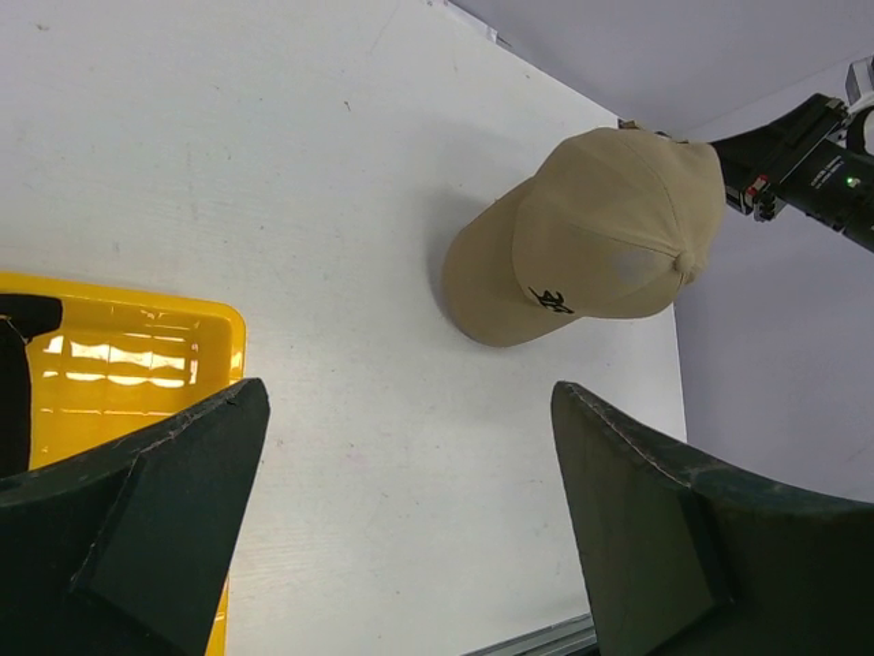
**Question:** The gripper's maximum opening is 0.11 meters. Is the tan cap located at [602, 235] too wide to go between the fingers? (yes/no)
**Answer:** Yes.

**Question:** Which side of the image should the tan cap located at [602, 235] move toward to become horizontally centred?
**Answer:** left

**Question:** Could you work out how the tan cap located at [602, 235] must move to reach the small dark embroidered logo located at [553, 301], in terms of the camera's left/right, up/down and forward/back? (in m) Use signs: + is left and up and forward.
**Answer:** 0.025, -0.047, 0.059

